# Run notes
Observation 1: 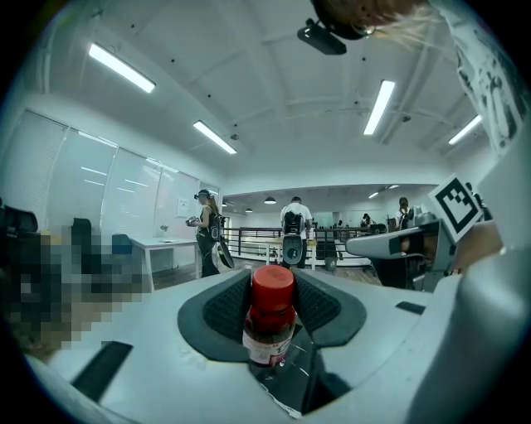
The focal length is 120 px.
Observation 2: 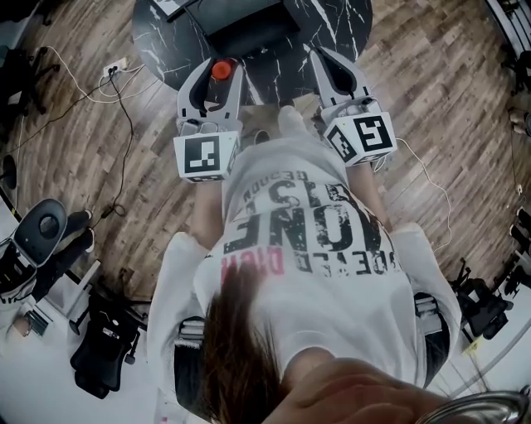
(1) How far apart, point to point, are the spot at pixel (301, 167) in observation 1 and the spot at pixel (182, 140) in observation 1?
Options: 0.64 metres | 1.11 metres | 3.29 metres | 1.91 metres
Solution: 3.29 metres
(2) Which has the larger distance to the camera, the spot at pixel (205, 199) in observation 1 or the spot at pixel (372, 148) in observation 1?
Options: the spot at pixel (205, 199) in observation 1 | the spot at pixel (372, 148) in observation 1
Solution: the spot at pixel (372, 148) in observation 1
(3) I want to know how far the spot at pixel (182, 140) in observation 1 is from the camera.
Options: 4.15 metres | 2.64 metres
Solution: 2.64 metres
